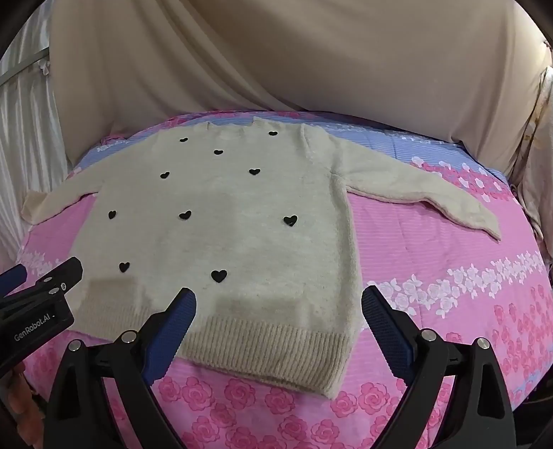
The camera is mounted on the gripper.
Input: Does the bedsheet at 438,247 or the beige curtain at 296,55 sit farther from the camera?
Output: beige curtain
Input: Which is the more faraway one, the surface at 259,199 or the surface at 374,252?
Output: surface at 259,199
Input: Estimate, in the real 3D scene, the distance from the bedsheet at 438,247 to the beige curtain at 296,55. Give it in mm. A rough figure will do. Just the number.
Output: 497
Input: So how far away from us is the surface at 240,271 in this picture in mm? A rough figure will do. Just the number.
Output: 274
